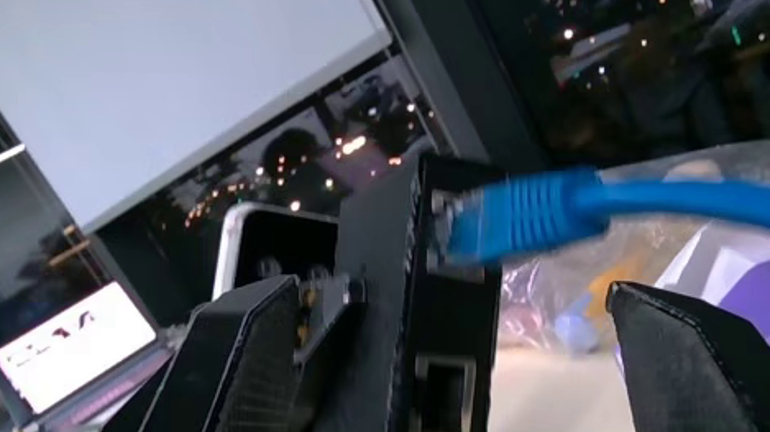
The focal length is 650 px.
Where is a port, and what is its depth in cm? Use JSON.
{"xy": [444, 395], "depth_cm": 11.9}
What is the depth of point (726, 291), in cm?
34.2
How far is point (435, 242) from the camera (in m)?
0.12
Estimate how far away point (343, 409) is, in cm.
13.8
